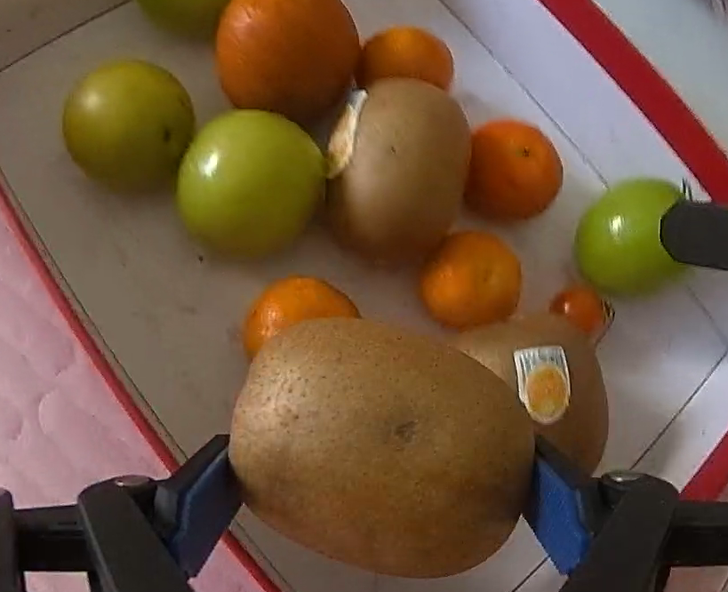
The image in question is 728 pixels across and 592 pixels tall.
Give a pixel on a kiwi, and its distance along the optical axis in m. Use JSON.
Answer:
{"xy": [383, 450], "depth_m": 0.114}

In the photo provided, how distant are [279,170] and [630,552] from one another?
0.165 m

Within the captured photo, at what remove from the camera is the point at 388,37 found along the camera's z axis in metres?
0.242

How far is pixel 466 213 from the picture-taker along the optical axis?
0.863 ft

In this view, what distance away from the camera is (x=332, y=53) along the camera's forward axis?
0.226 meters

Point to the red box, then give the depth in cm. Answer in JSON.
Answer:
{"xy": [596, 23], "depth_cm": 23.5}

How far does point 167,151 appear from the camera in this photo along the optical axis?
8.53 inches

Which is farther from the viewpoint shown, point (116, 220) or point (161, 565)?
point (116, 220)

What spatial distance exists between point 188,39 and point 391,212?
0.414 feet

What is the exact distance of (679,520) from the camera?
0.086 meters

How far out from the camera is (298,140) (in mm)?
215

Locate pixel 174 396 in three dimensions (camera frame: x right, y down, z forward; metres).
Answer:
(-0.066, 0.035, 0.222)

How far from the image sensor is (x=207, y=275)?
0.236 m

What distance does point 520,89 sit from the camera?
29.2cm

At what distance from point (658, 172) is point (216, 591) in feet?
0.774

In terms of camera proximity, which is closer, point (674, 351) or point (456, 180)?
point (456, 180)

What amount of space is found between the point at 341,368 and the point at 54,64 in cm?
21.1

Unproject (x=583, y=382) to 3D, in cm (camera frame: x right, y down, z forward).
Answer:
(6.9, 2.7, 20.0)
